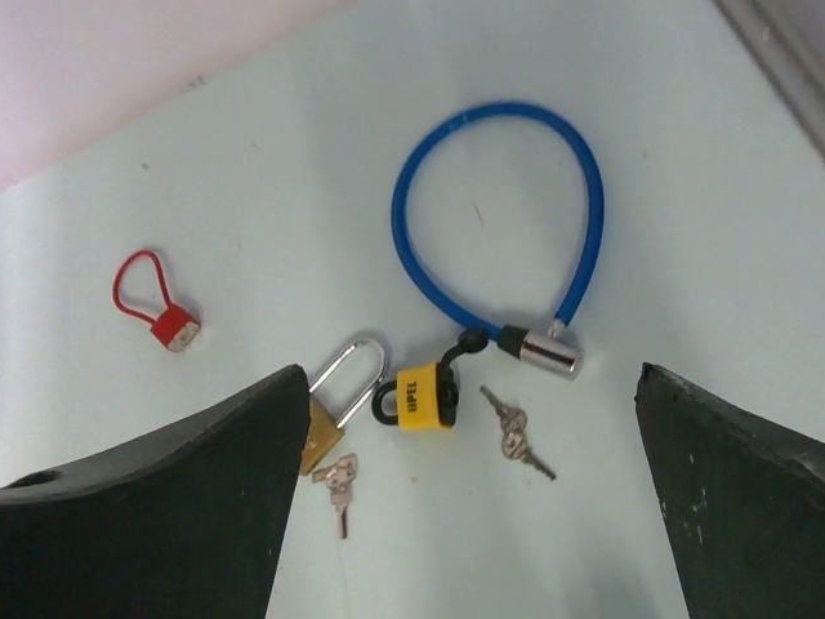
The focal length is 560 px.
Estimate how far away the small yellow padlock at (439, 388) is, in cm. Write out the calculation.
Real size ≈ 4.2 cm
Opposite edges: (425, 365), (456, 416)
Apparent size = sqrt((456 - 425)^2 + (416 - 365)^2) = 60 px
Depth = focal length * real size / apparent size = 560 * 4.2 / 60 = 39.2 cm
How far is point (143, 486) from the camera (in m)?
0.07
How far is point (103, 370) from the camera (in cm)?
52.9
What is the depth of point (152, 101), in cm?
63.6
